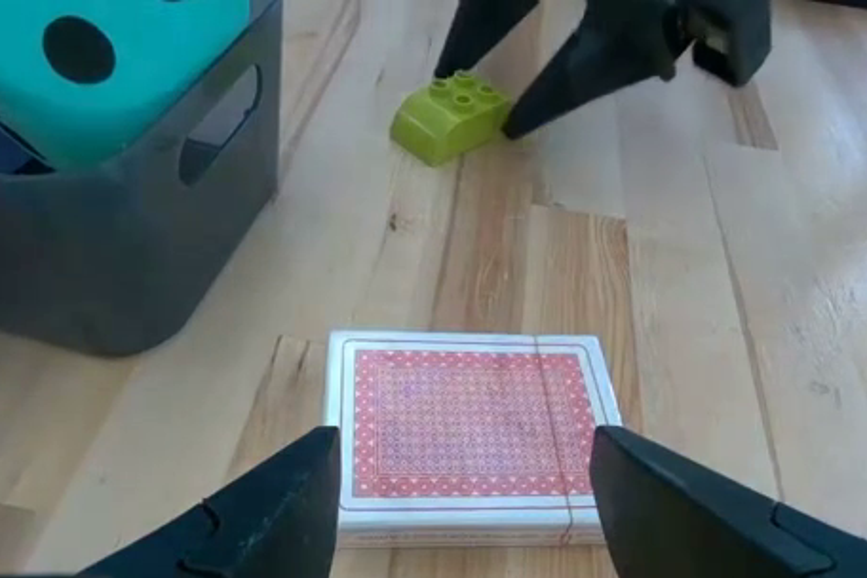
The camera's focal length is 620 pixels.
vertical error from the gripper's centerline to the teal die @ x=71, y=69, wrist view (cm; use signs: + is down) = -6.9
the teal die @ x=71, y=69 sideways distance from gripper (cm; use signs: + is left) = 10.1
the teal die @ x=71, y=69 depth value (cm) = 15.8
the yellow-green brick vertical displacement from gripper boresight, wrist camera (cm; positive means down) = -6.0
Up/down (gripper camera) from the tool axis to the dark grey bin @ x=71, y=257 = up
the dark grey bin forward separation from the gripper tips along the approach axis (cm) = 6.9
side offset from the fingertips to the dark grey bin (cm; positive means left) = 10.6
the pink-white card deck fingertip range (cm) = 7.9
